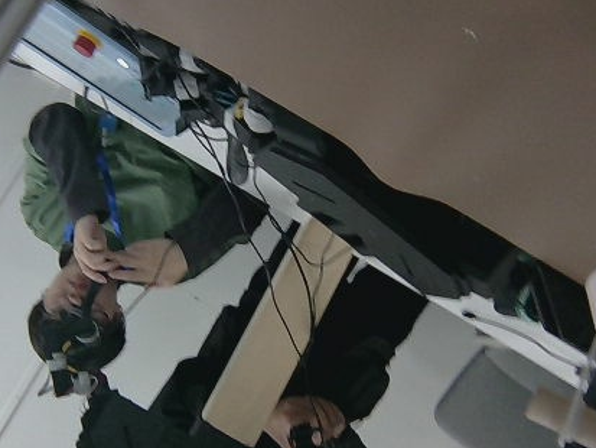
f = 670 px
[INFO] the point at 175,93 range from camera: 69.7 cm
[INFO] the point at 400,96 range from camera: 43.3 cm
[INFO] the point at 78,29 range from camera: 69.8 cm
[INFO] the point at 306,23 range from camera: 41.9 cm
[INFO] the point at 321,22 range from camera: 41.0 cm
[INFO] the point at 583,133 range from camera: 37.3 cm
